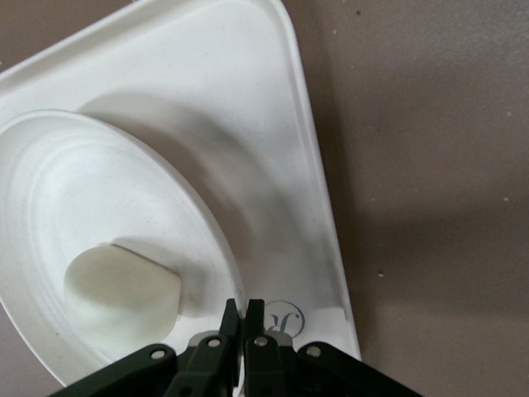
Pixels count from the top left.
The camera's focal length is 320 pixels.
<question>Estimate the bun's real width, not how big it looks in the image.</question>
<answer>0.065 meters.</answer>
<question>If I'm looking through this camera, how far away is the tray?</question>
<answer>0.149 meters.</answer>
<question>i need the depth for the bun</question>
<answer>0.174 meters.</answer>
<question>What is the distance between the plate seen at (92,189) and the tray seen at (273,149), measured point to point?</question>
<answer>0.118 meters.</answer>
